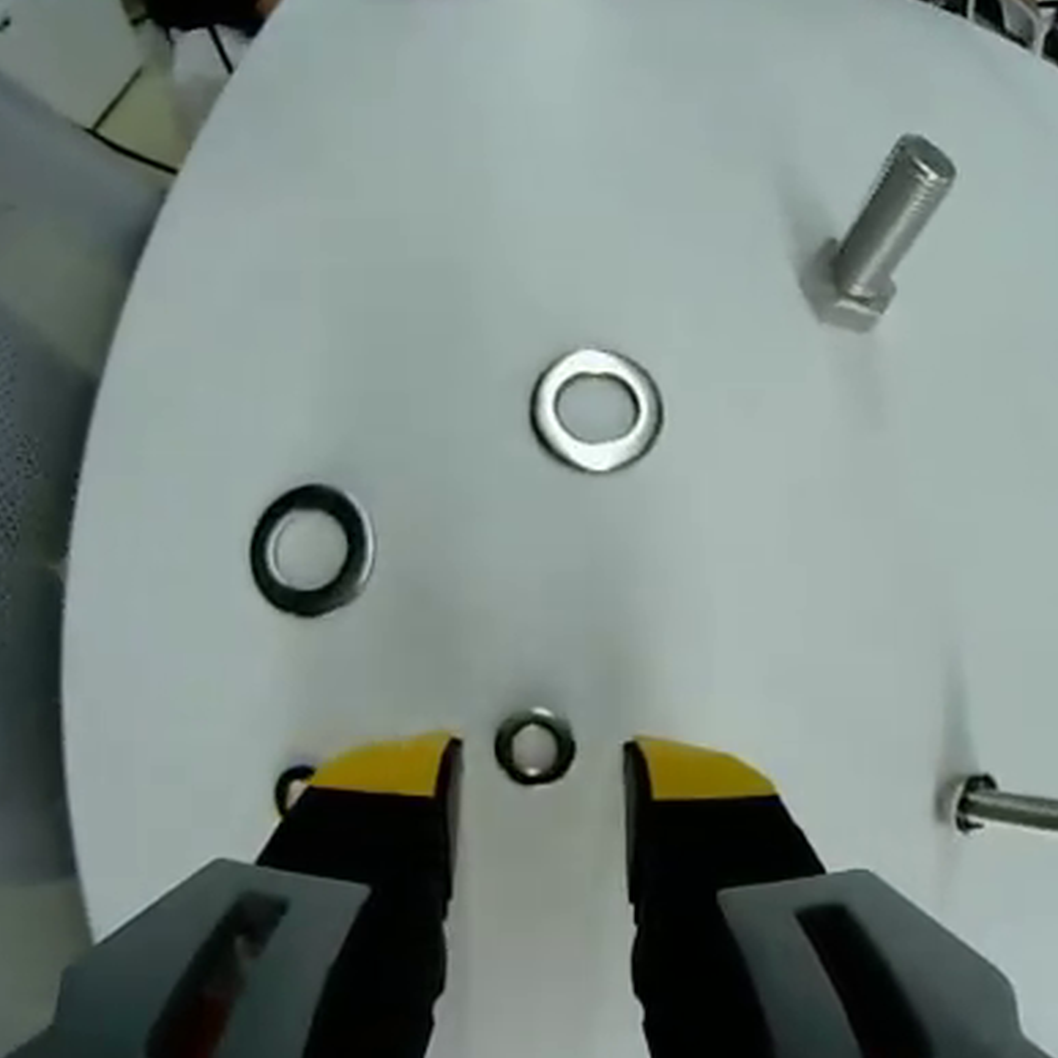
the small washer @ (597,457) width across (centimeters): 3.4
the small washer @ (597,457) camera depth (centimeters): 14.8
